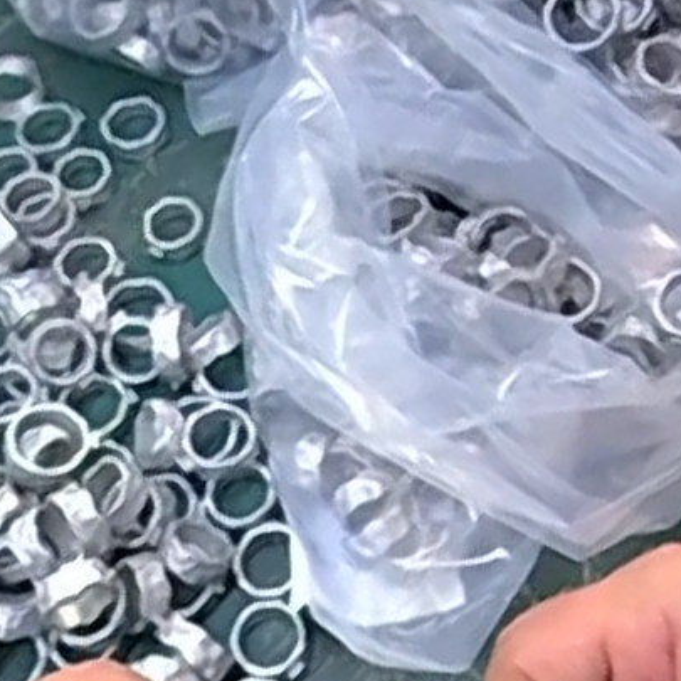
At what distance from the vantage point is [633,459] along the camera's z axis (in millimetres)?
310

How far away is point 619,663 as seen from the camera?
288 millimetres

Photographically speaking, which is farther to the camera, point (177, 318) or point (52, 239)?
point (52, 239)

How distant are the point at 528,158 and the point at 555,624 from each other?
131mm

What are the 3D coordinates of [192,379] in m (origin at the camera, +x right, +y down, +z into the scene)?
(-0.044, 0.011, 0.389)

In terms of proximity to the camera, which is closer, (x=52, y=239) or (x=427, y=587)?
(x=427, y=587)

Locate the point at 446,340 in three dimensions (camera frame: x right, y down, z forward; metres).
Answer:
(0.028, 0.000, 0.347)

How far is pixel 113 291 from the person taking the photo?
40.8cm

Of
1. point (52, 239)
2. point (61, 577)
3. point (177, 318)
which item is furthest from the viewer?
point (52, 239)

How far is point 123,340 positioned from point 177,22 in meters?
0.118

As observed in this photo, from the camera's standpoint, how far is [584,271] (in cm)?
37.0

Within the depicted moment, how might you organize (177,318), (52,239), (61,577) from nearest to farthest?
(61,577) → (177,318) → (52,239)

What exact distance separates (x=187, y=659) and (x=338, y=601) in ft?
0.136

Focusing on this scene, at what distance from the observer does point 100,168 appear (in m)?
0.437

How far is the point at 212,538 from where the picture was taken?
364mm

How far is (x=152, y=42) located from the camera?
441 millimetres

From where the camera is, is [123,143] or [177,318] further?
[123,143]

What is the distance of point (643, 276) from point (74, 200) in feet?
0.617

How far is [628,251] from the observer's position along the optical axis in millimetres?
360

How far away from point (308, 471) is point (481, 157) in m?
0.101

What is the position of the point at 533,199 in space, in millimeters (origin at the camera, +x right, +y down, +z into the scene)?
(55, -40, 366)

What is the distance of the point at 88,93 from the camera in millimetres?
459

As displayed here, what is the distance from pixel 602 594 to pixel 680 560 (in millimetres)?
19
